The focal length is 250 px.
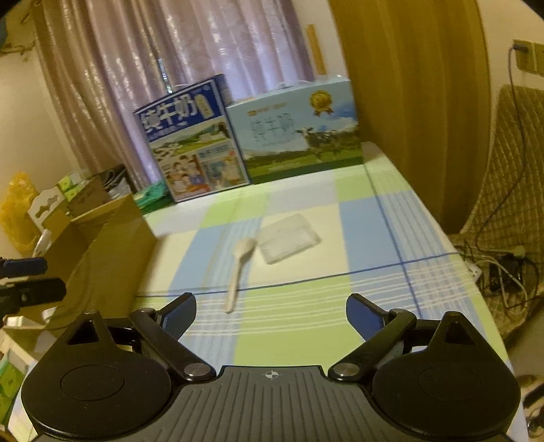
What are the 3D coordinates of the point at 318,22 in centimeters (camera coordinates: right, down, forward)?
(15.4, -68.8, 59.9)

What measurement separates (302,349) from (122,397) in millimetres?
249

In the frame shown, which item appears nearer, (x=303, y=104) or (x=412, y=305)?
(x=412, y=305)

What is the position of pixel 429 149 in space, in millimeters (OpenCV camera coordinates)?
(482, -261, 637)

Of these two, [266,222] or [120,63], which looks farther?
[120,63]

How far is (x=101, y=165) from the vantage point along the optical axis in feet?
5.23

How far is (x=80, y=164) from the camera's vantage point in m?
1.53

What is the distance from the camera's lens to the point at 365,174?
508 millimetres

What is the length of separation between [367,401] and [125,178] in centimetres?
181.1

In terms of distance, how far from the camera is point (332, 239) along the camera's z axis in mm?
388

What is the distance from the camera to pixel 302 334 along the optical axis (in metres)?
0.28

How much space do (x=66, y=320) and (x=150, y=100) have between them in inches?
59.11

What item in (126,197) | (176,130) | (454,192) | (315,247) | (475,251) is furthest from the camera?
(454,192)

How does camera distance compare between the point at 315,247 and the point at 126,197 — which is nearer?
the point at 315,247

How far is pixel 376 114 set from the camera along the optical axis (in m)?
0.59

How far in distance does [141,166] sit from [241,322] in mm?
1594

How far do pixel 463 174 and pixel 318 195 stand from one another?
2.008ft

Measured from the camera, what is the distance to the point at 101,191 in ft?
4.07

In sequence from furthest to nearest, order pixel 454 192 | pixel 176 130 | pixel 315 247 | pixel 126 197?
pixel 454 192, pixel 176 130, pixel 126 197, pixel 315 247

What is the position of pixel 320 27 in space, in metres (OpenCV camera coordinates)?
(0.160, -0.673, 0.609)

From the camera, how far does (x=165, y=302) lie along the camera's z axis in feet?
1.24

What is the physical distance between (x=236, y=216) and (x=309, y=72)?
1112mm

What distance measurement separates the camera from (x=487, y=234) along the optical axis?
57.9cm
